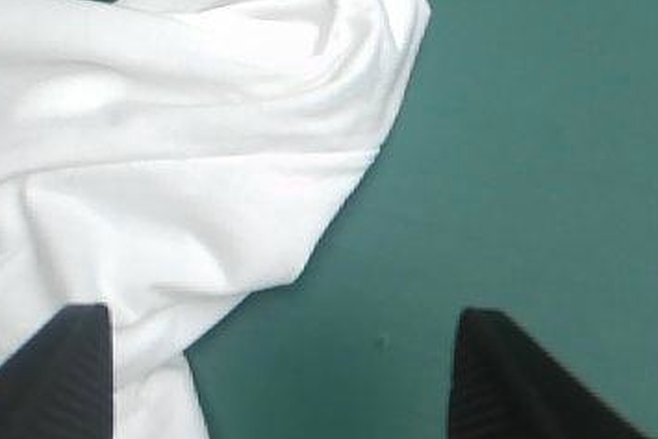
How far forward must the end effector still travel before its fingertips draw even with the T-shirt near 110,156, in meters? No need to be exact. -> about 0.19 meters
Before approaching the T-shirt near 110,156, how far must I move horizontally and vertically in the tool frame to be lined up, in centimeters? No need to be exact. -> left: 6 centimeters and down: 5 centimeters
